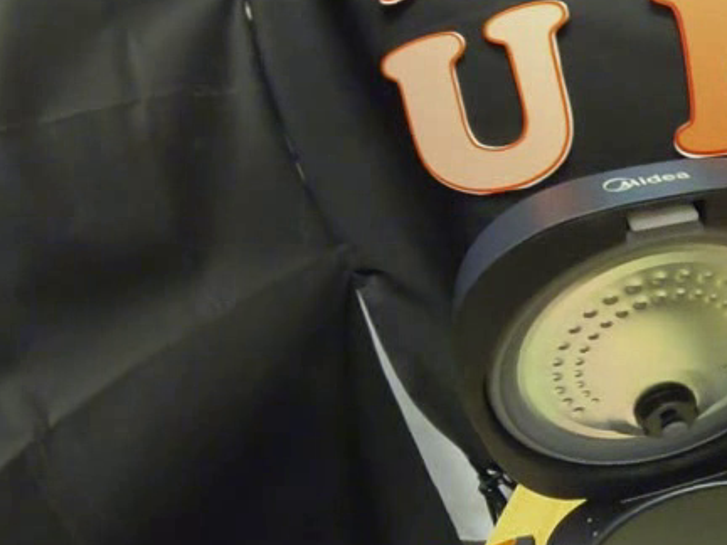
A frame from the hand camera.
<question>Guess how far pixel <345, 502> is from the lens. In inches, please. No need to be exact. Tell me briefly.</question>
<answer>The depth of pixel <345, 502> is 36 inches.</answer>
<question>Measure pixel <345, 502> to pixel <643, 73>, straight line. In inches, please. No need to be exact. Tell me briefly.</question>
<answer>Between pixel <345, 502> and pixel <643, 73>, the distance is 36 inches.</answer>
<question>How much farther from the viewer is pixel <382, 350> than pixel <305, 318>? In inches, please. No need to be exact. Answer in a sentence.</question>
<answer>The depth of pixel <382, 350> minus the depth of pixel <305, 318> comes out to 7 inches.</answer>
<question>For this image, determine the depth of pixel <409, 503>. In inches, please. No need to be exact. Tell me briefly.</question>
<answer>The z-distance from the camera to pixel <409, 503> is 42 inches.</answer>
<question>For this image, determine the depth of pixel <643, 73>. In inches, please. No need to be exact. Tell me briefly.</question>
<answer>Pixel <643, 73> appears at a camera distance of 23 inches.</answer>
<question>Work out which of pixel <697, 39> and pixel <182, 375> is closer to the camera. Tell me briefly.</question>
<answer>Depth-wise, of pixel <697, 39> and pixel <182, 375>, the nearer is pixel <697, 39>.</answer>
